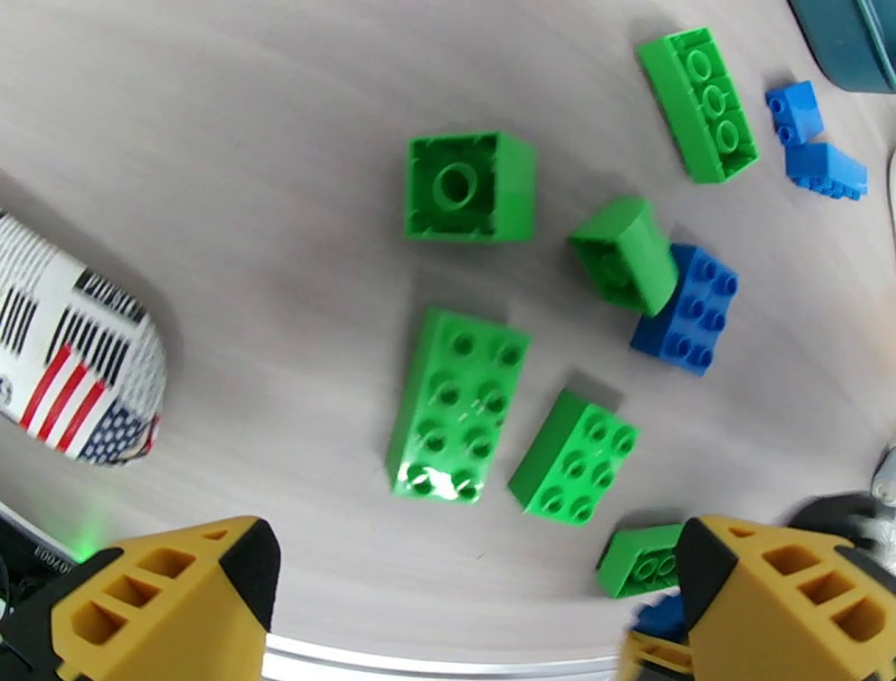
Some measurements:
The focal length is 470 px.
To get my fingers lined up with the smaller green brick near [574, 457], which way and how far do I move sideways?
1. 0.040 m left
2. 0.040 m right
2
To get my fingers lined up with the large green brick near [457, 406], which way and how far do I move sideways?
0.003 m left
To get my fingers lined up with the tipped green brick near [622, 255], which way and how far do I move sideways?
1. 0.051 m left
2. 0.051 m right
2
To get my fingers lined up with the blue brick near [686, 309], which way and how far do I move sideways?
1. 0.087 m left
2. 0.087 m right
2
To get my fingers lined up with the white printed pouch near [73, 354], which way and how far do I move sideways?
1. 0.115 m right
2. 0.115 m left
2
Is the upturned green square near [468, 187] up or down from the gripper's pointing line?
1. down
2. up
2
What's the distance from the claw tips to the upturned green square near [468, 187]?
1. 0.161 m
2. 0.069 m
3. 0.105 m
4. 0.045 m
3
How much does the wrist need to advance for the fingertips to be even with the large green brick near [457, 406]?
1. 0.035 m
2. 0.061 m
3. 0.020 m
2
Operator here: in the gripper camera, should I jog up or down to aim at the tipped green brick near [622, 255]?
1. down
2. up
2
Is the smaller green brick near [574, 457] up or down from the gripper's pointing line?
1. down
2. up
1
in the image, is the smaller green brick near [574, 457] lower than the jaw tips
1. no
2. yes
1
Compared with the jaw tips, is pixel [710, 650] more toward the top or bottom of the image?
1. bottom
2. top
1
